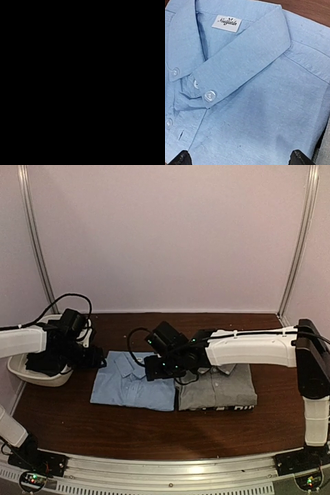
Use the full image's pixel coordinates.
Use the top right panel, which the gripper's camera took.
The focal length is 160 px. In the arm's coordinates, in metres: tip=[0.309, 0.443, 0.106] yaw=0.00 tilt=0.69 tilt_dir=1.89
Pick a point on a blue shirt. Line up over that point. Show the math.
Blue shirt: pixel (231, 98)
Going straight down, the gripper lands at: (255, 143)
Error right in the picture ≈ -0.024 m
Error up in the picture ≈ 0.045 m
Picture right, in the arm's axes = (cos(yaw), sin(yaw)) = (cos(0.00), sin(0.00)) = (1.000, 0.000)
Picture up, in the arm's axes = (-sin(yaw), cos(yaw)) = (0.000, 1.000)
Move = error right × picture right + error up × picture up = -0.024 × (1.000, 0.000) + 0.045 × (0.000, 1.000) = (-0.024, 0.045) m
Goal = tip + move = (0.309, 0.443) + (-0.024, 0.045) = (0.285, 0.488) m
Distance to move = √((-0.024)² + 0.045²) = 0.051 m
Lined up before the move (within 0.02 m)? 0.051 ≥ 0.02, so no
